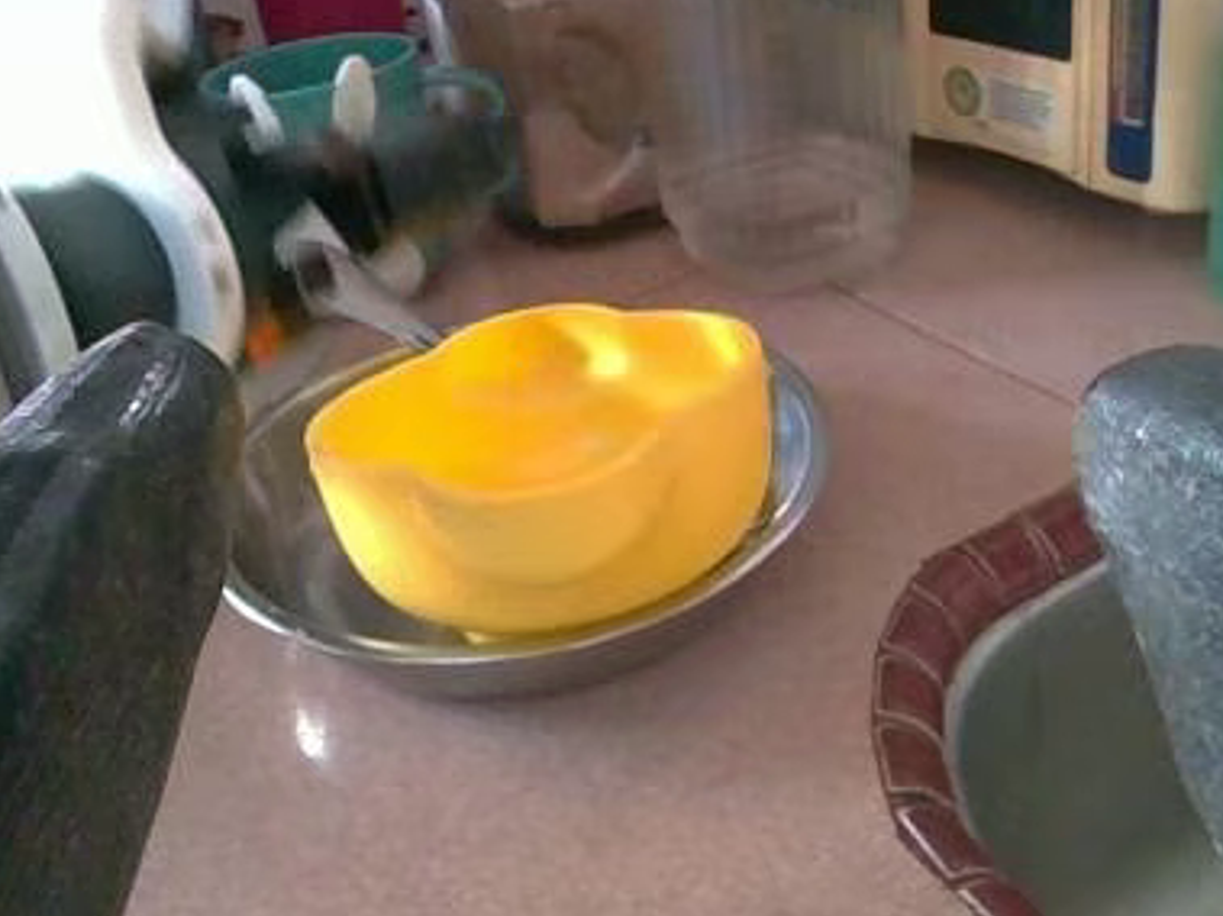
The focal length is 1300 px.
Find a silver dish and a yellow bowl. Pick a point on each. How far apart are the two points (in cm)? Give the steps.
Silver dish: at (292, 582), depth ≈ 34.6 cm
Yellow bowl: at (550, 469), depth ≈ 30.1 cm
Offset in the image plane ≈ 7.8 cm
Depth offset = 34.6 - 30.1 = 4.5 cm
Total distance = √(offset in the image plane² + depth offset²) = √(7.8² + 4.5²) = 9.0 cm
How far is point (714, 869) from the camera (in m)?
0.254
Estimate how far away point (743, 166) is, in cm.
46.3
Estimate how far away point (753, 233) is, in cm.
47.0
